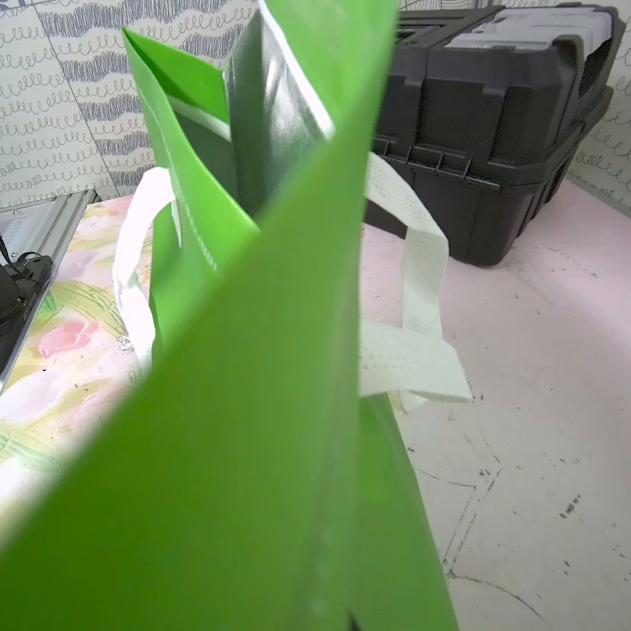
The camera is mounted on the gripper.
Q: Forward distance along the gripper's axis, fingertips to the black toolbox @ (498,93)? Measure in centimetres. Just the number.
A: 25.5
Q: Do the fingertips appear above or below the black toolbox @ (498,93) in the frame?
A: below
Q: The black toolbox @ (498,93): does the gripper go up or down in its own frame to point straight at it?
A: up
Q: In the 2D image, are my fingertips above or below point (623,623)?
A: above
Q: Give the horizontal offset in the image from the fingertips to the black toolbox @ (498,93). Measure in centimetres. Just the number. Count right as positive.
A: 16.9
